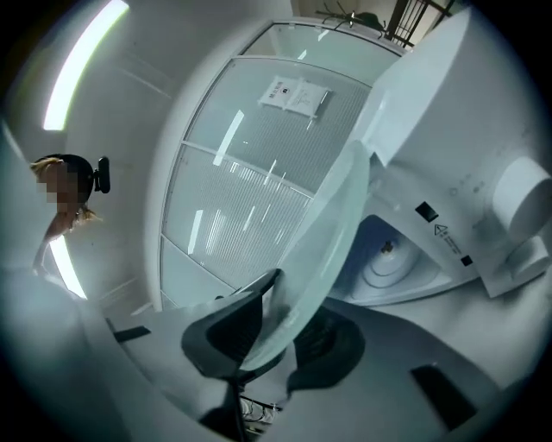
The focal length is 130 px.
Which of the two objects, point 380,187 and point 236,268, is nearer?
point 380,187

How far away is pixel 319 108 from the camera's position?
0.72 m

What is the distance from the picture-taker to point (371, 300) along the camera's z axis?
228mm

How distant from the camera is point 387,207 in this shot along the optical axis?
7.8 cm

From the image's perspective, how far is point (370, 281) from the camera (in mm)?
267

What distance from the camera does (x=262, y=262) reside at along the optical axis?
1.01 metres

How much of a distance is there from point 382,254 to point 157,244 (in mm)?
2108

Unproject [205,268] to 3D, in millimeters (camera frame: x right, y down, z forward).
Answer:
(-705, 433, 1171)

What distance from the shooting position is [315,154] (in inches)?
31.53

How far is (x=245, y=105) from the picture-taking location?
82.7cm

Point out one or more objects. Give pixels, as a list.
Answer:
- plate [332,220]

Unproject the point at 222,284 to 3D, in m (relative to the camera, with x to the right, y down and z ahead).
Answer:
(-0.531, 0.584, 1.155)

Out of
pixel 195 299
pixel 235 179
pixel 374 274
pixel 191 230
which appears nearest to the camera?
pixel 374 274

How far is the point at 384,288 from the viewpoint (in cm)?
21.3

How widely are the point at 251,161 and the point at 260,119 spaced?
13.34 inches

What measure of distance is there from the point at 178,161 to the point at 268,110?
3.221 feet

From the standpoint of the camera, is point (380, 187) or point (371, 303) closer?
point (380, 187)

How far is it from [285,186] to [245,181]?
309mm
